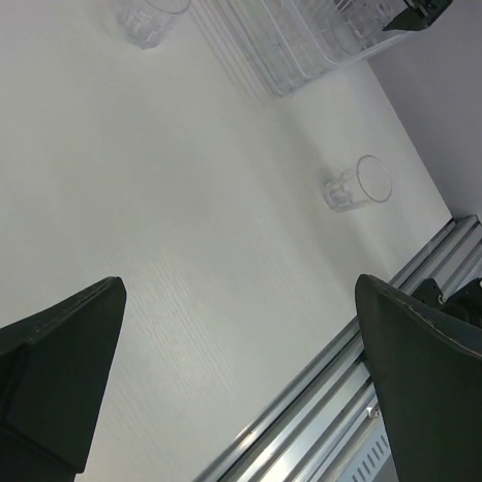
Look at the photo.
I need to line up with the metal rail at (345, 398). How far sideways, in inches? 5.2 inches to the right
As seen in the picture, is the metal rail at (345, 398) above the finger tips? no
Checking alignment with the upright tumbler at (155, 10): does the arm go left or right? left
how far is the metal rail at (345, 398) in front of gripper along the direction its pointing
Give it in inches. 3.2 inches
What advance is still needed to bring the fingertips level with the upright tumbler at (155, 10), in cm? 35.5 centimeters
